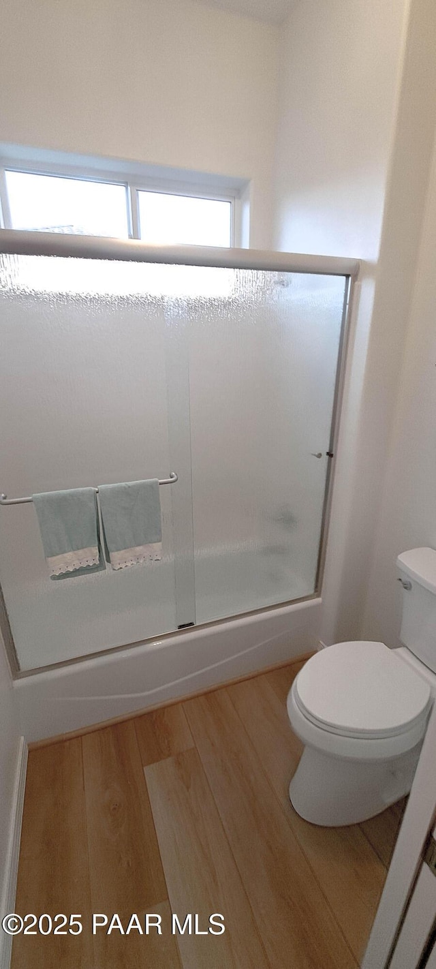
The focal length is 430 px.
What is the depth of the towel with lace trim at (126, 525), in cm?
140.1
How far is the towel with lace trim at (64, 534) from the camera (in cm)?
131.9
